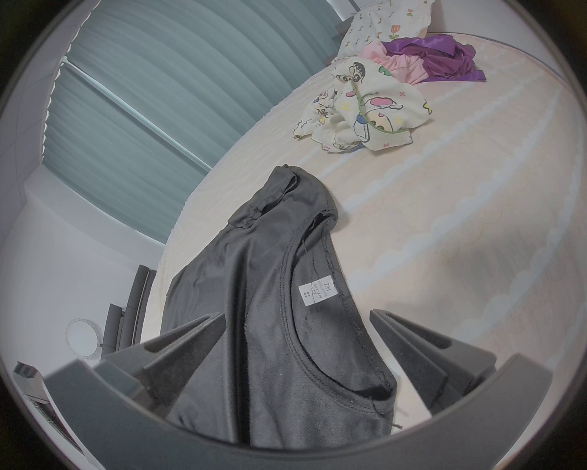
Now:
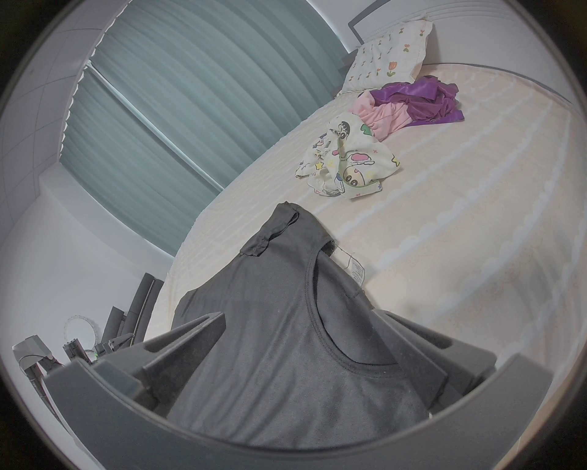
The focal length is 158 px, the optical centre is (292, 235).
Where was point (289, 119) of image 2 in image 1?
[280, 90]
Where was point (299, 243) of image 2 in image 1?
[308, 212]
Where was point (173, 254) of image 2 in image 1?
[165, 242]
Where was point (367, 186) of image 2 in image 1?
[398, 134]
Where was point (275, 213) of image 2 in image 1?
[271, 178]
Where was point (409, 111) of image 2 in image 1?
[425, 66]
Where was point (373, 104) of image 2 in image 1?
[386, 53]
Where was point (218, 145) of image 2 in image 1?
[204, 122]
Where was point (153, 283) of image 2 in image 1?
[148, 275]
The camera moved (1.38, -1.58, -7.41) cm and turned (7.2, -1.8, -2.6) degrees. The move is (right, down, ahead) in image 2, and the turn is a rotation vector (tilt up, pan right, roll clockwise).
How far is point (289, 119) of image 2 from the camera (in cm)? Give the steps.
Match in image 1: (280, 90)
Lens distortion: too large to triangulate
Estimated depth ≈ 123.9 cm
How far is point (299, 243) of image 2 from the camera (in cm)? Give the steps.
Match in image 1: (308, 212)
Lens distortion: small
With the camera's turn undone = (308, 212) rotated by (-7.2, 1.8, 2.6) degrees = (313, 233)
Parallax in x = 313 - 299 = 14 px
Pixels from centre = 313 - 292 = 21 px
Depth = (focal length · move right - pixels from centre · move ahead) / parallax = (158 · 1.38 - 21 · (-7.41)) / 14 = (218.04 - (-155.61)) / 14 = 373.65 / 14 = 26.7 cm
